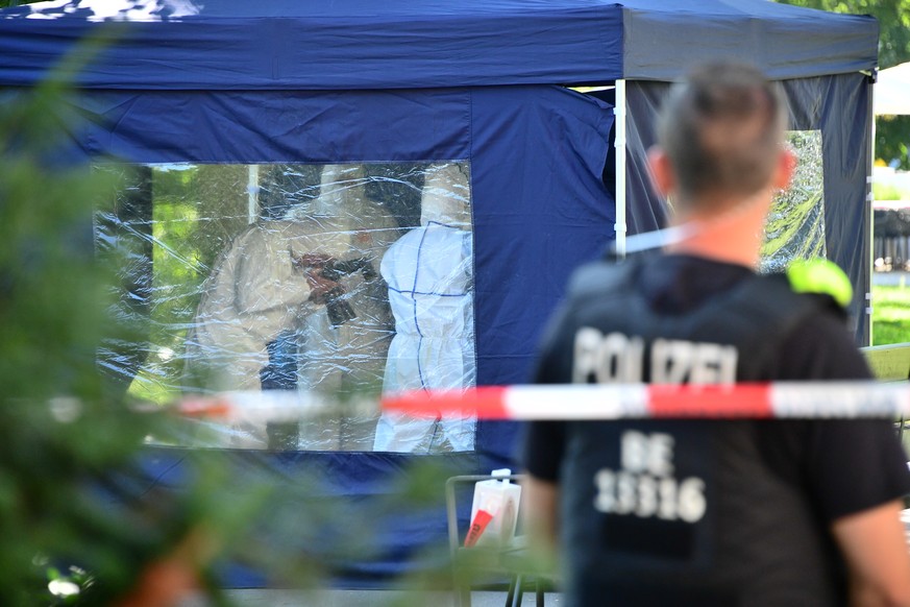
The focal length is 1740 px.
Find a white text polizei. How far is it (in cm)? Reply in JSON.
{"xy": [664, 360], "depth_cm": 335.7}
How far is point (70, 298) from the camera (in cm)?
288.7
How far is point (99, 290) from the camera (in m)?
2.90
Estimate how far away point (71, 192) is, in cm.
292.0
